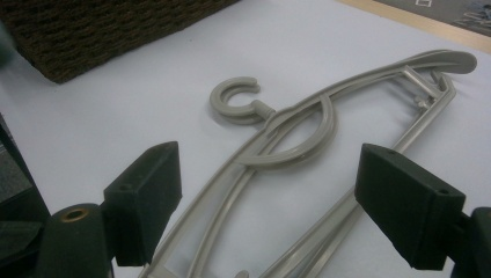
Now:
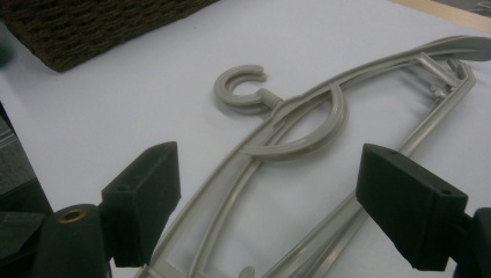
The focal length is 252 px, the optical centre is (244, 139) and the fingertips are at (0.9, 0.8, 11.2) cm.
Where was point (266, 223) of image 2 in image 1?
[260, 229]
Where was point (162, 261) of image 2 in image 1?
[161, 266]
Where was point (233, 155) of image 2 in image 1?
[228, 165]
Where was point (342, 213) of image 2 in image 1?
[332, 218]
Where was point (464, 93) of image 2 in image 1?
[446, 103]
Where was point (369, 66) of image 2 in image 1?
[358, 78]
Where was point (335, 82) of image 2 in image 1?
[325, 94]
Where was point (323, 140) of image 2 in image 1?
[314, 149]
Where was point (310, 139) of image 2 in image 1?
[302, 148]
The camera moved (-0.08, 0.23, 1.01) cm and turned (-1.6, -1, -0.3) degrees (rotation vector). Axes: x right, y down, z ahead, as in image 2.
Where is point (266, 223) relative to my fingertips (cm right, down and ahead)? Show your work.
Same point in image 1: (260, 229)
Lens distortion: small
Corrected for the turn = (260, 229) rotated by (1.6, 1, 0.3) degrees = (264, 221)
Parallax in x = 264 − 266 = -2 px, too small to triangulate
Depth ≈ 18.6 cm
Right of the camera = (x − centre x) × depth / focal length = (266 − 244) × 18.6 / 252 = 1.6 cm
Down from the camera = (y − centre y) × depth / focal length = (223 − 139) × 18.6 / 252 = 6.2 cm
Offset = (right, down, depth) − fingertips = (1.6, 6.2, 18.6) − (0.9, 0.8, 11.2) = (0.7, 5.4, 7.4) cm
Between the fingers? no
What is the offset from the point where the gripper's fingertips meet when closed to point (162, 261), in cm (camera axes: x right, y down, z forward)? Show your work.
Same point in image 1: (161, 266)
Lens distortion: small
Corrected for the turn = (161, 266) rotated by (1.6, 1, 0.3) degrees = (166, 256)
Parallax in y = 256 − 261 = -5 px, too small to triangulate
Depth ≈ 16.4 cm
Right of the camera = (x − centre x) × depth / focal length = (162 − 244) × 16.4 / 252 = -5.3 cm
Down from the camera = (y − centre y) × depth / focal length = (261 − 139) × 16.4 / 252 = 7.9 cm
Offset = (right, down, depth) − fingertips = (-5.3, 7.9, 16.4) − (0.9, 0.8, 11.2) = (-6.2, 7.1, 5.2) cm
Between the fingers? no
